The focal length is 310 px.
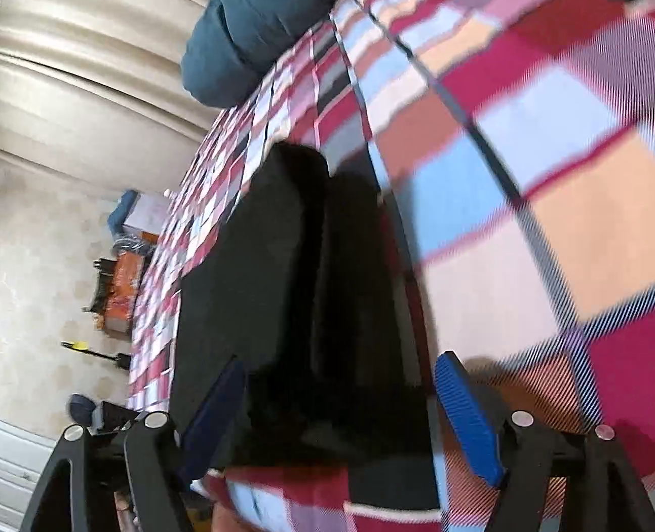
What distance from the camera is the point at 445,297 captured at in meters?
0.137

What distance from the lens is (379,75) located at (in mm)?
260

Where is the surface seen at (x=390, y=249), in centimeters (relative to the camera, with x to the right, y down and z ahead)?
(3.6, -1.0, 17.7)

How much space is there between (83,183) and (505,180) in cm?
275.7

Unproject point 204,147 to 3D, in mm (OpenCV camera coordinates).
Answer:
(-525, -507, 1191)

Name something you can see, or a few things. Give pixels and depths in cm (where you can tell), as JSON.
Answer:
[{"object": "pants", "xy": [279, 272]}, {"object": "bedspread", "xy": [568, 201], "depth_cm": 9.5}]

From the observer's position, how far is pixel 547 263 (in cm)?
9.9

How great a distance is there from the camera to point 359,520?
0.131 meters

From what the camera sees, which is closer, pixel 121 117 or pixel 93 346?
pixel 121 117

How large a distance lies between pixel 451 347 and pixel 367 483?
8.9cm

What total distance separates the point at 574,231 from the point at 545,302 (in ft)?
0.099

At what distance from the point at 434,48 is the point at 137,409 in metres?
1.141

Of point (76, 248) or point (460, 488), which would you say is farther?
point (76, 248)

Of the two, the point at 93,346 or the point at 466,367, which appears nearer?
the point at 466,367

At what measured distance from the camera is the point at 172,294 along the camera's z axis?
2.306 feet

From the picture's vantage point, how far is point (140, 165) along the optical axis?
5.897 ft

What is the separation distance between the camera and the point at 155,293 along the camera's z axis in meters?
0.971

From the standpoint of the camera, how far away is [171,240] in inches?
39.50
